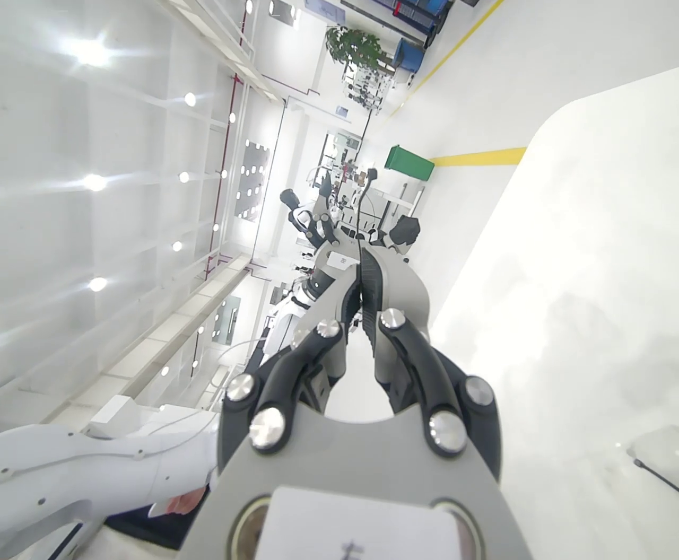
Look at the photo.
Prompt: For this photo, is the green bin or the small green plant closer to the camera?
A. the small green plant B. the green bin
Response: B

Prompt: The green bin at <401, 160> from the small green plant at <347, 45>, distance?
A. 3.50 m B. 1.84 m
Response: A

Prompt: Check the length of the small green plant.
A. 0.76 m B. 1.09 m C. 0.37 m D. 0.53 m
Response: B

